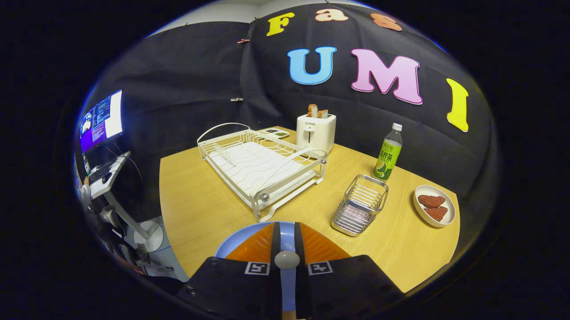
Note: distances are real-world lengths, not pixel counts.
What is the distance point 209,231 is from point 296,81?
0.864 metres

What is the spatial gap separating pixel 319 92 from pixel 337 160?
431 millimetres

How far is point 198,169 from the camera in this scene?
1.505ft

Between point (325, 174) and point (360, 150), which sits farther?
point (360, 150)

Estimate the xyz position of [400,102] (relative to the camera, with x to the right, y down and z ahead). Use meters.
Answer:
(0.480, -0.317, 0.431)

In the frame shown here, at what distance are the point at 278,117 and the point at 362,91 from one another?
55.6 cm

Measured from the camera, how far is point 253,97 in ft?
3.080

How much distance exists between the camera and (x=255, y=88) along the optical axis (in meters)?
0.898

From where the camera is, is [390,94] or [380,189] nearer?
[380,189]

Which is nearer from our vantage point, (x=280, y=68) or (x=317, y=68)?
(x=317, y=68)

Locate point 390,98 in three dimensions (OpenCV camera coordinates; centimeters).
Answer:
(44.3, -33.7, 45.2)

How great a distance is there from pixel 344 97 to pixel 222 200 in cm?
69.1

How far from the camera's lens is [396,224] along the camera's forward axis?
0.779 feet

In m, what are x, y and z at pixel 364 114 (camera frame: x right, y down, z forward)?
(0.344, -0.275, 0.567)

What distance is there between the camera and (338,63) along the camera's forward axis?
1.658ft

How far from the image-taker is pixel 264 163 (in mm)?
466

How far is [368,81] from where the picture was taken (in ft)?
1.548

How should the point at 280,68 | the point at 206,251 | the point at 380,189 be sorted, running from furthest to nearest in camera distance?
the point at 280,68 → the point at 380,189 → the point at 206,251

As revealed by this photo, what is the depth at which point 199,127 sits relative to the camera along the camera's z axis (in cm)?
85.3

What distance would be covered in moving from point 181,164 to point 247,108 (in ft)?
2.365

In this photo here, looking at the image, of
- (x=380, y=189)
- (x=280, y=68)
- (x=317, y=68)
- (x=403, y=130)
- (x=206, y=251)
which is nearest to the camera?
(x=206, y=251)

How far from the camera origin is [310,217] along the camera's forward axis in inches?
11.23

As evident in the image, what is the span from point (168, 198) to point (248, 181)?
0.260 m
